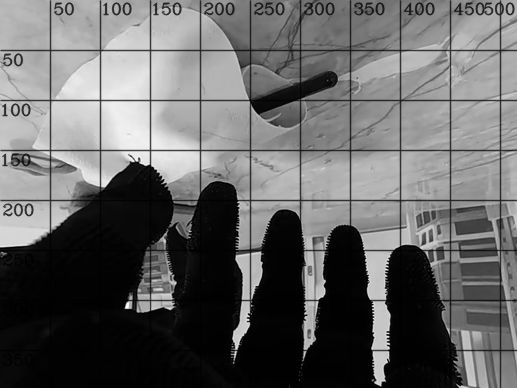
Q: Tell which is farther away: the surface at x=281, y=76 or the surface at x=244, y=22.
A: the surface at x=281, y=76
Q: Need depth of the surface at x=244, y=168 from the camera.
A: 24.5 centimetres
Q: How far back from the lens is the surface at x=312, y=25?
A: 9.5 centimetres
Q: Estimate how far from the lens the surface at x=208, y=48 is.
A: 10.2 centimetres
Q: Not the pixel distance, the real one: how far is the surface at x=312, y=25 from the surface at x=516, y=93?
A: 10.3 centimetres
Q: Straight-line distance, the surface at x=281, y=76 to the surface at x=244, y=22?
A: 3.0 centimetres
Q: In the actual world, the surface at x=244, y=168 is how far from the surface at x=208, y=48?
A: 14.6 centimetres
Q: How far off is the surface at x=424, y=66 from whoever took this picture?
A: 11.2 centimetres
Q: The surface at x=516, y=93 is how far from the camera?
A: 12.7 centimetres
